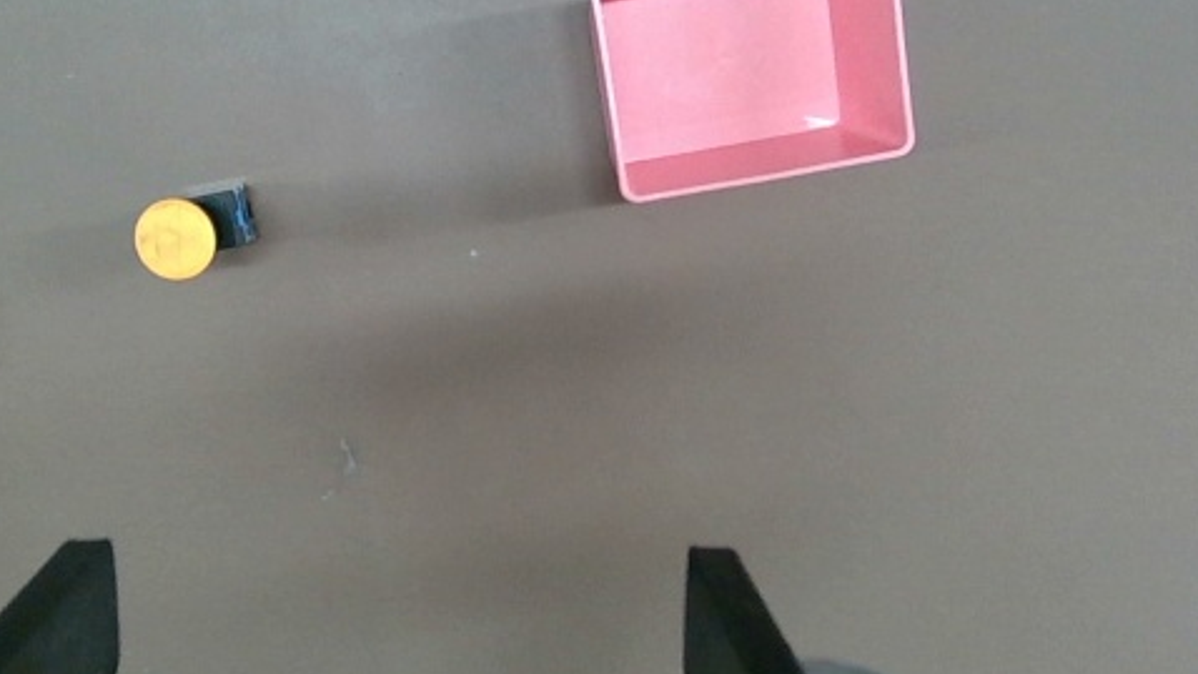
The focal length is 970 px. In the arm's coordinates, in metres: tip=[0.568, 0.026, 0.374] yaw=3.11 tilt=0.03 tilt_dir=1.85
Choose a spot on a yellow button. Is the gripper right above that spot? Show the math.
Yellow button: at (176, 239)
Spot straight below the gripper: (442, 227)
Offset right in the image: about -0.124 m
Offset up in the image: about 0.008 m
Image right, in the arm's axes = (cos(yaw), sin(yaw)) = (cos(3.11), sin(3.11)) = (-1.000, 0.032)
Image up, in the arm's axes = (-sin(yaw), cos(yaw)) = (-0.032, -1.000)
Move = offset right * image right + offset up * image up = -0.124 * (-1.000, 0.032) + 0.008 * (-0.032, -1.000) = (0.124, -0.012) m
New position = tip + move = (0.568, 0.026) + (0.124, -0.012) = (0.692, 0.014) m
Length of the move = sqrt(0.124^2 + (-0.012)^2) = 0.125 m
Lined up (within 0.02 m)? 0.125 >= 0.02, so no
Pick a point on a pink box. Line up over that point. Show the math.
Pink box: at (750, 66)
Spot straight below the gripper: (442, 227)
Offset right in the image: about 0.168 m
Offset up in the image: about 0.086 m
Image right, in the arm's axes = (cos(yaw), sin(yaw)) = (cos(3.11), sin(3.11)) = (-1.000, 0.032)
Image up, in the arm's axes = (-sin(yaw), cos(yaw)) = (-0.032, -1.000)
Move = offset right * image right + offset up * image up = 0.168 * (-1.000, 0.032) + 0.086 * (-0.032, -1.000) = (-0.171, -0.081) m
New position = tip + move = (0.568, 0.026) + (-0.171, -0.081) = (0.397, -0.055) m
Length of the move = sqrt((-0.171)^2 + (-0.081)^2) = 0.189 m
Already lined up (within 0.02 m)? 0.189 >= 0.02, so no
